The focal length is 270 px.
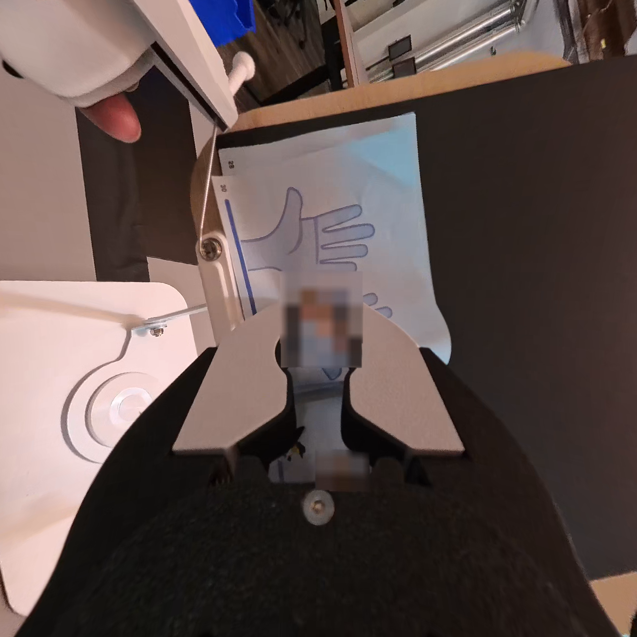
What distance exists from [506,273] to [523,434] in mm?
91

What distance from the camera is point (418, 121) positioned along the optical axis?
149 mm

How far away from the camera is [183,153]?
1.143 ft

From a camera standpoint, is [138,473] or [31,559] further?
[31,559]

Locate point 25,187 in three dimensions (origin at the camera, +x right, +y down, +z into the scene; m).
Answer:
(-0.223, -0.099, 0.203)

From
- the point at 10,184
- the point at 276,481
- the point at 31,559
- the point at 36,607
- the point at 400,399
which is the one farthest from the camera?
the point at 10,184

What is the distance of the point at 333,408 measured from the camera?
14.4 cm

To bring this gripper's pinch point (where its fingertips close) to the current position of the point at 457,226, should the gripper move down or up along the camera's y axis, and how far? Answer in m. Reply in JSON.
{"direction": "up", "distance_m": 0.043}

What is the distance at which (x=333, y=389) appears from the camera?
141mm

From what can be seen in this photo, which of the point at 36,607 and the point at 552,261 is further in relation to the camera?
the point at 552,261

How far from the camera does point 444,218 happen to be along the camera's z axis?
0.493ft

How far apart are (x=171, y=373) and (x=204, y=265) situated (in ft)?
0.630

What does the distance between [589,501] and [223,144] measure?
0.935 feet

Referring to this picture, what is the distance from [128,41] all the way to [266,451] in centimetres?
13.8

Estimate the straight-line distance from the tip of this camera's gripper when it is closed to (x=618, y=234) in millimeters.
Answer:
175

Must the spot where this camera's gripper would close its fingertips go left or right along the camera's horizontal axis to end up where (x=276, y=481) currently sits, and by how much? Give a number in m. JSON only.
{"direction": "left", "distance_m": 0.023}

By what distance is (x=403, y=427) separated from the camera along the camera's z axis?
6.7cm

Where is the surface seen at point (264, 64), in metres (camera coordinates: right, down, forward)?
(-0.445, -2.092, 2.204)

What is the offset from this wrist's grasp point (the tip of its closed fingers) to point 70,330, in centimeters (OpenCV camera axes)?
(-19.6, 1.8, 6.7)

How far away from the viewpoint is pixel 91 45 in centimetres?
8.6

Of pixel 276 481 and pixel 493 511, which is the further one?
pixel 276 481

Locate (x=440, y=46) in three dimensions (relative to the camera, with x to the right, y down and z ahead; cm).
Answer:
(168.9, -377.6, 371.2)

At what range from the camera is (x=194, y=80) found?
0.100 metres

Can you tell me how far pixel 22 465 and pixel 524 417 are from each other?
12.45 inches

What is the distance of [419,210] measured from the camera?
0.491 feet

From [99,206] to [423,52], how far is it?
17.676 feet

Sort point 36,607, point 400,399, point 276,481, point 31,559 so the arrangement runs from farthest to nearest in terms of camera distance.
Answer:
point 31,559 → point 276,481 → point 400,399 → point 36,607
